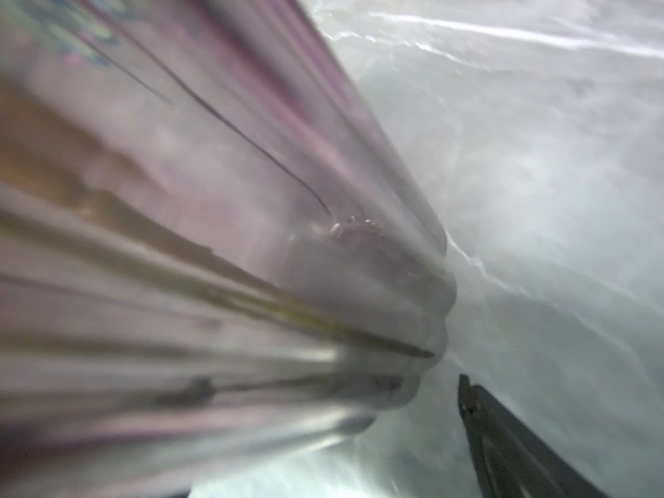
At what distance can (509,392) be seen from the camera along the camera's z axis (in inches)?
4.21

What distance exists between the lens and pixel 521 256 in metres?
0.117

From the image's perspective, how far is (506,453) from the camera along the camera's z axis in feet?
0.238

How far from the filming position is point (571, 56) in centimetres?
13.1

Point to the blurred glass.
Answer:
(218,258)

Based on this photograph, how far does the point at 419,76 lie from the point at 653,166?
111mm

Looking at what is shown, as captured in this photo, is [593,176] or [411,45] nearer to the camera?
[593,176]

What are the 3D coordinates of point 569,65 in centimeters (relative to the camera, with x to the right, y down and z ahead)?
(11.3, -8.2, 13.0)

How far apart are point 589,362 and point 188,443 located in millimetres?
136

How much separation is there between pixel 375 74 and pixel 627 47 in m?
0.118

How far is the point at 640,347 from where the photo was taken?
97 millimetres

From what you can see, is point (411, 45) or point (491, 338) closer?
point (491, 338)

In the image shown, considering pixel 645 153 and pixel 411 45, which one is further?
pixel 411 45

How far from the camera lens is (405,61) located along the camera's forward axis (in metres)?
0.165

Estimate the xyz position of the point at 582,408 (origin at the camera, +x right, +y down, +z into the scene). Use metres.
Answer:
(0.087, 0.052, 0.099)

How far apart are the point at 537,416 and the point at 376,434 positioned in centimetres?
6.0

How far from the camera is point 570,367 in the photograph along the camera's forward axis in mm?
102

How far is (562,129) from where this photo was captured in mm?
124
